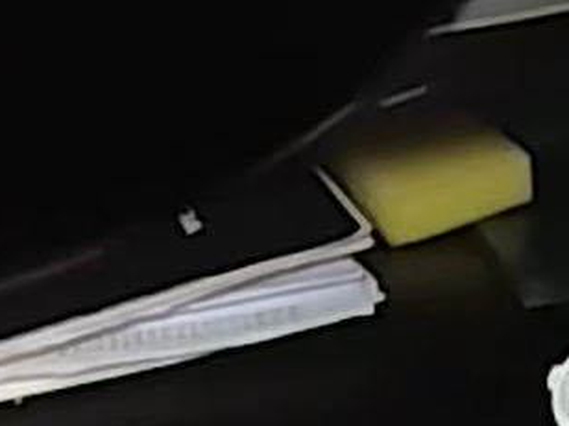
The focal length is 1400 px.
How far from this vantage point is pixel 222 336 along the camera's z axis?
647 mm

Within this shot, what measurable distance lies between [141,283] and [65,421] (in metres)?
0.075

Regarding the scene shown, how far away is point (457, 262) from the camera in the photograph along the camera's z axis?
72.4 cm

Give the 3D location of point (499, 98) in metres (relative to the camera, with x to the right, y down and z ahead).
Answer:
(0.114, -0.061, 0.764)

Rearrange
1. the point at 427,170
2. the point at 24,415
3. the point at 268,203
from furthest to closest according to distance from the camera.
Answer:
the point at 427,170
the point at 268,203
the point at 24,415

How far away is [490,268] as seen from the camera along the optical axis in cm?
71.4

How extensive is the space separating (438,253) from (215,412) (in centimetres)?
17.5

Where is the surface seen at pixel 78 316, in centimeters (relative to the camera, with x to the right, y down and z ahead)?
(-9.5, 4.8, 63.9)

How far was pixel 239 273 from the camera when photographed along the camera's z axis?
653 mm

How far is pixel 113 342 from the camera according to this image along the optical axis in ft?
2.089

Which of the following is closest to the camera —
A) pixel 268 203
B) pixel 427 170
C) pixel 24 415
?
pixel 24 415

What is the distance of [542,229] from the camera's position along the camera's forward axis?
719 millimetres

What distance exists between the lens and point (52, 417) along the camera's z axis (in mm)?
618

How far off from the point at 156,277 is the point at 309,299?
0.237ft

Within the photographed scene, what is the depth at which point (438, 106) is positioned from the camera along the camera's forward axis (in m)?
0.781

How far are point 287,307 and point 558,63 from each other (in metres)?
0.209

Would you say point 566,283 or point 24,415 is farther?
point 566,283

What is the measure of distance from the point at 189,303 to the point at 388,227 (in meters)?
0.146

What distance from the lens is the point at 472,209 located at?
2.429 ft

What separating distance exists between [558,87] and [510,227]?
8.0 cm

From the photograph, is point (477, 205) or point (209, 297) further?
point (477, 205)

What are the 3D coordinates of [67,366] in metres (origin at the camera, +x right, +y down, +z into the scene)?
(-0.099, 0.070, 0.630)
